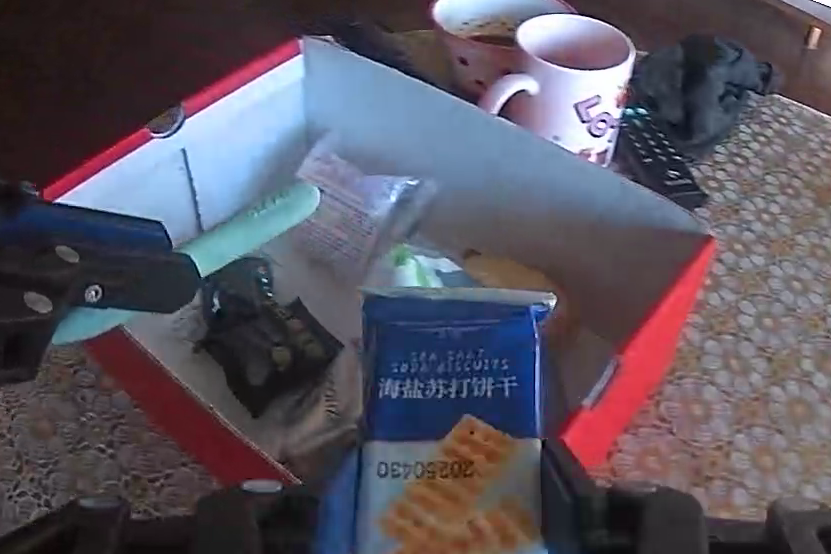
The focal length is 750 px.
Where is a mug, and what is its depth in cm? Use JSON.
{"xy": [554, 78], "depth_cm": 46.6}
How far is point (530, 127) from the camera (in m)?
0.493
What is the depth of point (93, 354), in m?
0.389
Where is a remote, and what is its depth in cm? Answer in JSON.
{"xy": [648, 155], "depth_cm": 52.4}
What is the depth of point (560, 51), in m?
0.512
